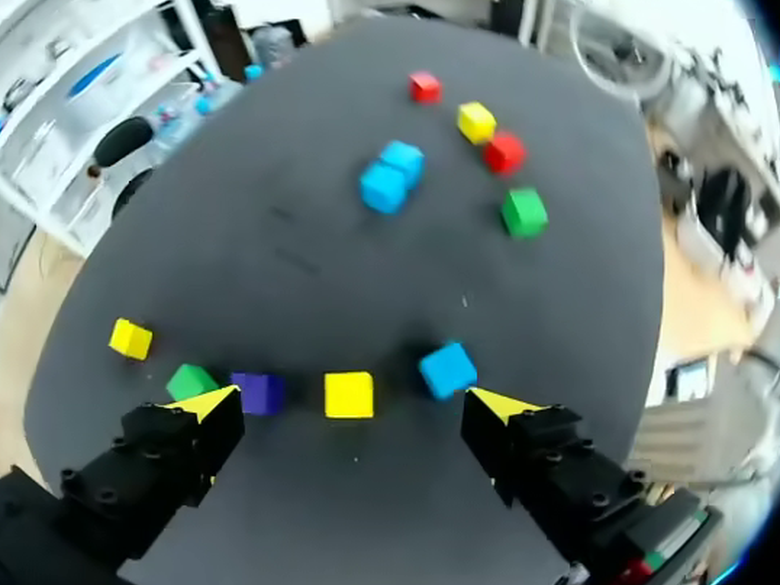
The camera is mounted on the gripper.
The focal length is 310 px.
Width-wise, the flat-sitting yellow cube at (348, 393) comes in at 32 millimetres.
